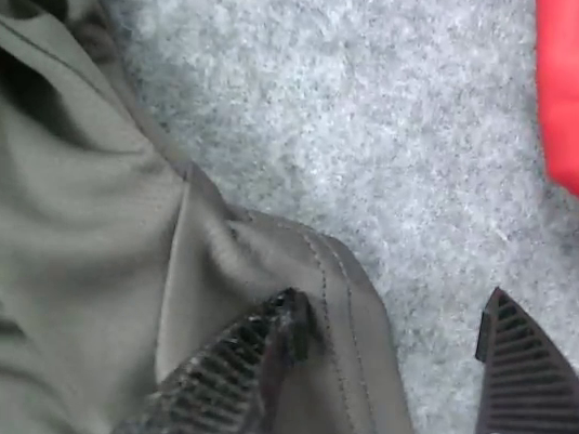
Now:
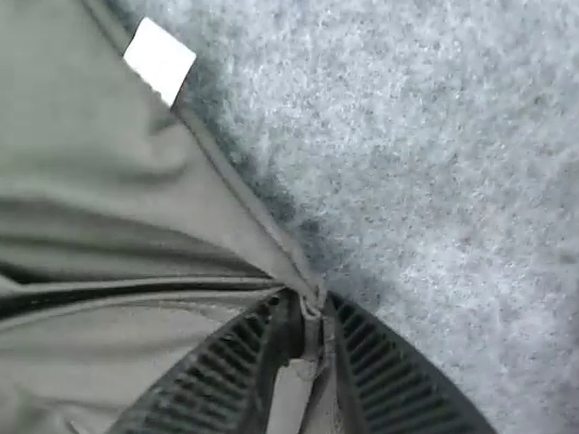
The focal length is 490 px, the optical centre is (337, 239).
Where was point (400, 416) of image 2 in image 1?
on the gripper
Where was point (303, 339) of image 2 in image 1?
moved
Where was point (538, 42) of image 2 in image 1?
out of view
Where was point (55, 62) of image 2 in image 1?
out of view
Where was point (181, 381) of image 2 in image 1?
on the gripper
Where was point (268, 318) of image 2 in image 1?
on the gripper
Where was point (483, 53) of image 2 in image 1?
out of view
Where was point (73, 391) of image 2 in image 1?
out of view
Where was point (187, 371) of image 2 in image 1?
on the gripper
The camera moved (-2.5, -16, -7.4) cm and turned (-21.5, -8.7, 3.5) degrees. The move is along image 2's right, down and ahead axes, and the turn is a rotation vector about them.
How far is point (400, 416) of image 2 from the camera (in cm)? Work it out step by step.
Match in image 1: it moves with the camera, so can't triangulate
Depth by eye ≈ 8.9 cm
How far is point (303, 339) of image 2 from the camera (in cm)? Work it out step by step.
Match in image 1: it moved, so can't triangulate
Depth by eye ≈ 13.1 cm
